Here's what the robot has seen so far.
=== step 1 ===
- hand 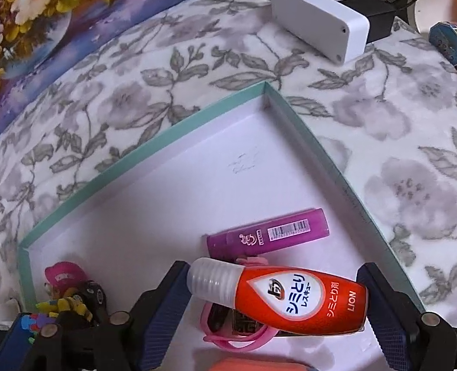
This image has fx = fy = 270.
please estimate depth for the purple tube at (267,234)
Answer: The camera is 166 millimeters from the purple tube at (267,234).
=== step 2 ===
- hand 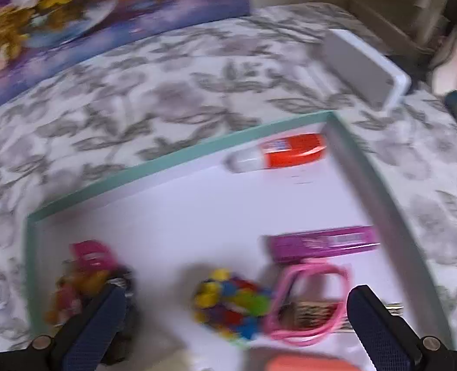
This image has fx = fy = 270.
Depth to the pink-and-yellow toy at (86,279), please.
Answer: It's roughly 154 millimeters from the lens.
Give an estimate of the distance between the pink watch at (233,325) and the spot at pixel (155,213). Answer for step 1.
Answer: Straight line: 105 millimeters.
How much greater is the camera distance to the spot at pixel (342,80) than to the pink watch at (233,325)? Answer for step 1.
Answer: 67 millimeters behind.
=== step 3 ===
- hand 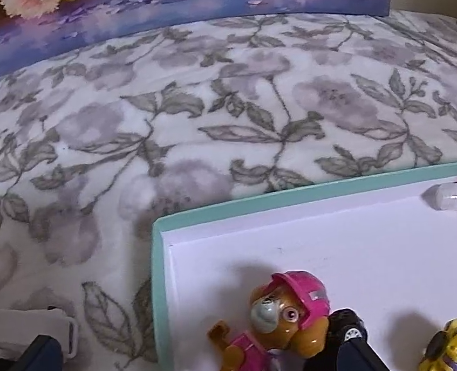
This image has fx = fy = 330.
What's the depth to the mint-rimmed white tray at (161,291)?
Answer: 158 millimeters or so.
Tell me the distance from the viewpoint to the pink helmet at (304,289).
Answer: The camera is 142 millimeters from the pink helmet at (304,289).
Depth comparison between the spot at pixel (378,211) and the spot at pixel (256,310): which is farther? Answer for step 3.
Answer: The spot at pixel (378,211) is deeper.
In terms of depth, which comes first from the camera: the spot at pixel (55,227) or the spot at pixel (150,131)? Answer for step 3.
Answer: The nearer one is the spot at pixel (55,227).
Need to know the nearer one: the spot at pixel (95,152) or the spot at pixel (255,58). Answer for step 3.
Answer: The spot at pixel (95,152) is closer to the camera.
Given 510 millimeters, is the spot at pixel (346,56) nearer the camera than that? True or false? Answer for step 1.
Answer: true
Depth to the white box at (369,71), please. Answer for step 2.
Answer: Estimated at 244 millimeters.
